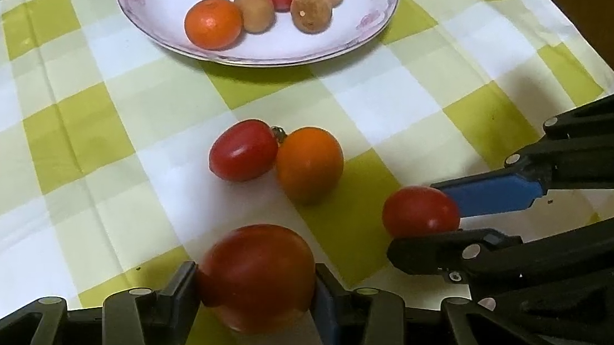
How wide is the big round red tomato near (256, 276), so I know how far to open the claw?
(1) 39 mm
(2) 59 mm
(1) 39 mm
Estimate how far from the lens the orange fruit near (212, 23) is.
(1) 217 mm
(2) 394 mm
(1) 217 mm
If you stretched a string from the orange fruit near (212, 23) straight to the green-checked cloth near (58, 171), how long would it be?
(1) 55 mm
(2) 116 mm
(2) 116 mm
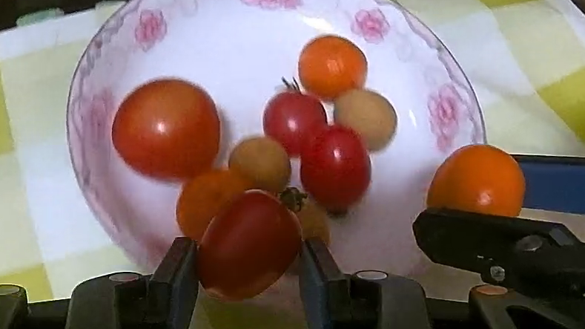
How wide is the red cherry tomato near (335, 163), so I know how far to open the claw?
(1) 20 mm
(2) 48 mm
(3) 31 mm
(3) 31 mm
Estimate how far from the lens the red cherry tomato near (335, 163) is.
(1) 128 mm
(2) 218 mm
(3) 370 mm
(2) 218 mm
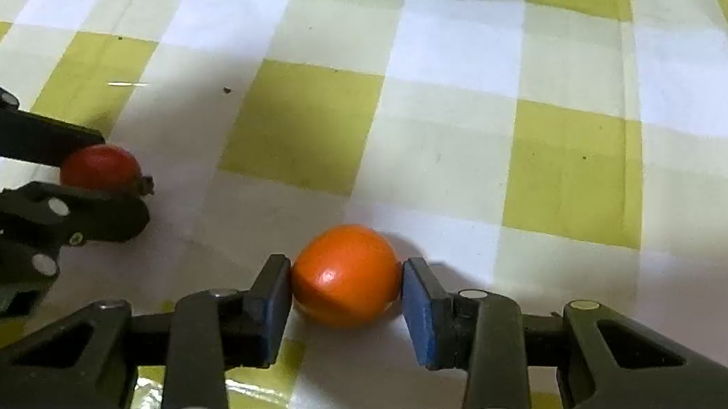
How wide is the orange fruit near (348, 269), so I know how far to open the claw?
(1) 57 mm
(2) 30 mm
(2) 30 mm
Estimate how far from the lens the green-and-white checked cloth near (625, 117) is.
(1) 136 mm
(2) 194 mm
(3) 96 mm
(4) 276 mm
(2) 194 mm
